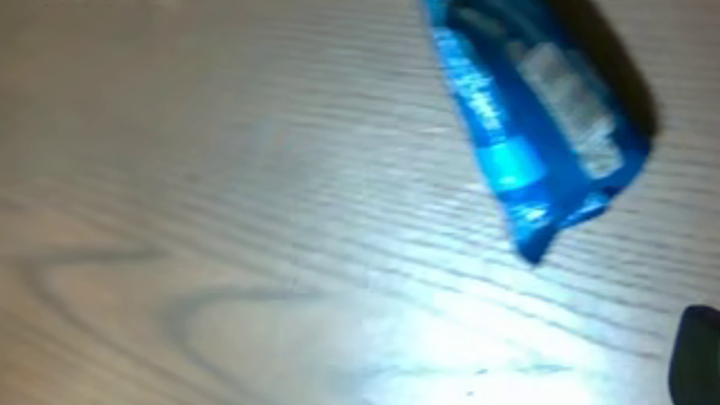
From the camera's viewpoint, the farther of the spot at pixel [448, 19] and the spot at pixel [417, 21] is the spot at pixel [417, 21].
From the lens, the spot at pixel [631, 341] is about 29.5cm away.
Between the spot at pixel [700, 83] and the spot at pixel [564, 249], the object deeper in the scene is the spot at pixel [564, 249].
